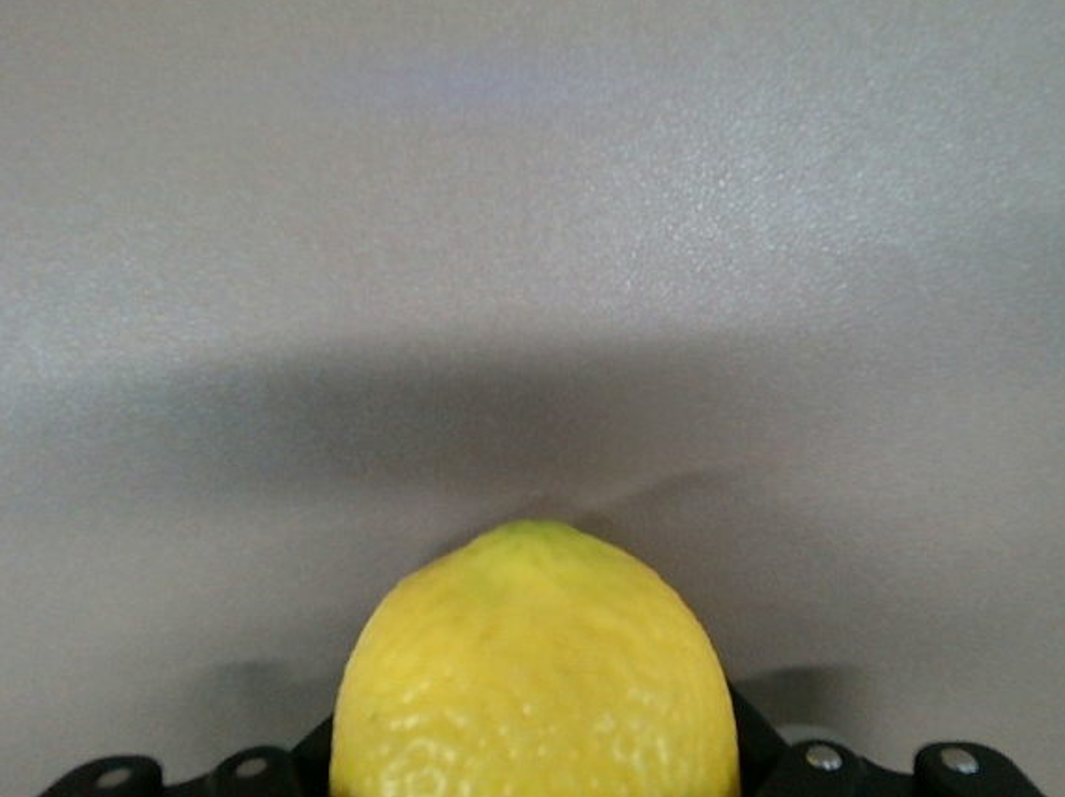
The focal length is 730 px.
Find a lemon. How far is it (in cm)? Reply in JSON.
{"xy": [533, 704], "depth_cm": 9.9}
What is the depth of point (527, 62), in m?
0.132
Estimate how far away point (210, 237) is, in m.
0.140
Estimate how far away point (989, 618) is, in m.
0.145
